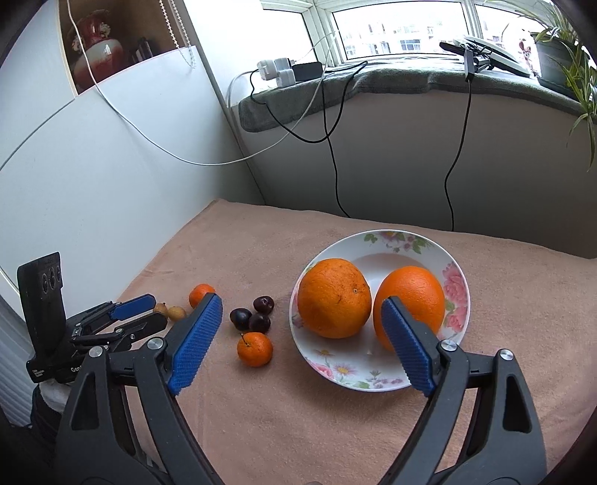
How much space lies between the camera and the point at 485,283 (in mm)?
193

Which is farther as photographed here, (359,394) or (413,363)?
(359,394)

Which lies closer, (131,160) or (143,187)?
(131,160)

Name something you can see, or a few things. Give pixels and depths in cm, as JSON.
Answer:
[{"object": "plate", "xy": [461, 317], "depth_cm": 15.8}]

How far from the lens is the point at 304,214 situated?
0.383 metres

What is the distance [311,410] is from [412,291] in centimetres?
13.9

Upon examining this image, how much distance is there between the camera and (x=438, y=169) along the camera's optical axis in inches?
13.24

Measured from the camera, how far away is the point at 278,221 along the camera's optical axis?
15.32 inches

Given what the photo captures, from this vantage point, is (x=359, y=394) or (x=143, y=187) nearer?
(x=359, y=394)

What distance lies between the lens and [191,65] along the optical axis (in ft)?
1.253

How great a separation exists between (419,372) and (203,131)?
1.864ft

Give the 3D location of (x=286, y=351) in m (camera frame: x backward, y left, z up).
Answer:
(-0.219, 0.014, -0.122)

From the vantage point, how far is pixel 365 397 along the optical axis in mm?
162

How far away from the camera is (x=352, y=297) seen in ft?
0.594

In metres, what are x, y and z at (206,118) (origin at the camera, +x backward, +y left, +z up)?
(-0.463, 0.224, 0.280)

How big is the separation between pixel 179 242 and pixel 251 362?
339 mm

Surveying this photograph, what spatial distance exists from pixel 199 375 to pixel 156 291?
0.208 meters

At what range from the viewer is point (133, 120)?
31.9 cm
